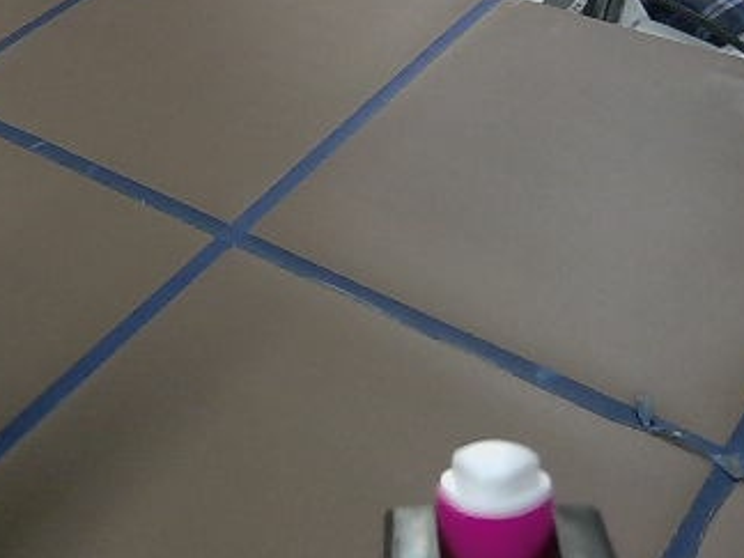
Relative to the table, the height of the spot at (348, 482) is 0.0 inches.
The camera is 13.4 inches above the table.
